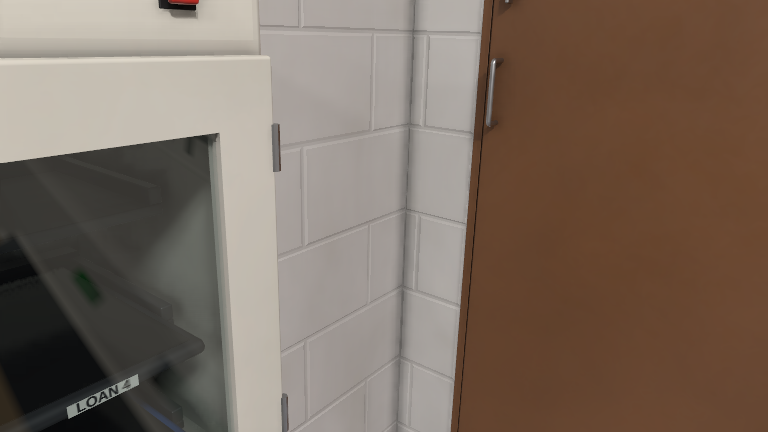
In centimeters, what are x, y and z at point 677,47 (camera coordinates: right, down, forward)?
(47.0, -27.0, 89.5)

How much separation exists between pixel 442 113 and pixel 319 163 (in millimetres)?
311

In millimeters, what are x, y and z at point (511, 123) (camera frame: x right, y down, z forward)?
(251, -182, 1098)

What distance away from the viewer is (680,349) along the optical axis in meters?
1.000

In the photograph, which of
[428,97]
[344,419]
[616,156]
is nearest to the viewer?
[616,156]

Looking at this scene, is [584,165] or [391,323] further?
[391,323]

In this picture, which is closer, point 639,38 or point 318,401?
point 639,38

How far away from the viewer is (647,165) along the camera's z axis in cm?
96.3

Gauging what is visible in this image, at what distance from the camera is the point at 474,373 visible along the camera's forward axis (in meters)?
1.296

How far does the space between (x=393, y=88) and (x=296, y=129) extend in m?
0.291

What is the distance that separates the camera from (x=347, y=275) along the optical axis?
47.34 inches

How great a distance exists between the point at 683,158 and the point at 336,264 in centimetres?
67.1

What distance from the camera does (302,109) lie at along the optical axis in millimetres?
994

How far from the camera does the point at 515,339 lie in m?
1.207

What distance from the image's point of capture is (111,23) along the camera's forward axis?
0.323 metres

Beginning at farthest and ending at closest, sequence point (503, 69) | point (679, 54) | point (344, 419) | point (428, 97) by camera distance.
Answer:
1. point (344, 419)
2. point (428, 97)
3. point (503, 69)
4. point (679, 54)

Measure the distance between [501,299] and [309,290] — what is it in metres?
0.414

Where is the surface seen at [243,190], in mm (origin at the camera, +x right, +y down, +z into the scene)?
(-103, -19, 408)

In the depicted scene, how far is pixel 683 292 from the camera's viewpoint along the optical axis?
0.975 m

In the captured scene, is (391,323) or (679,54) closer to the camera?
(679,54)

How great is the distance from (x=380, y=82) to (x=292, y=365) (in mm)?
603

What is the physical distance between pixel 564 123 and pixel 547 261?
276mm

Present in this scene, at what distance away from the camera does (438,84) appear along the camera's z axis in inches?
46.87
